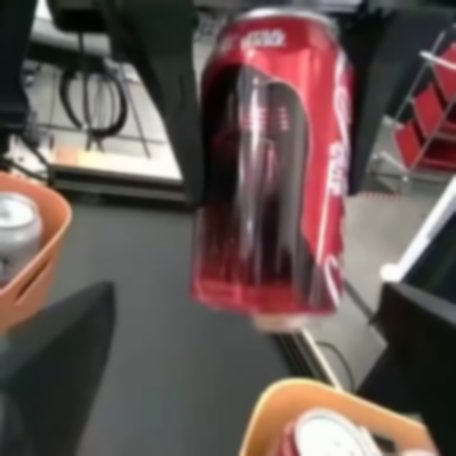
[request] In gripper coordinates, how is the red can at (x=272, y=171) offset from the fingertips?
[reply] right 14 millimeters, then up 22 millimeters, then forward 56 millimeters
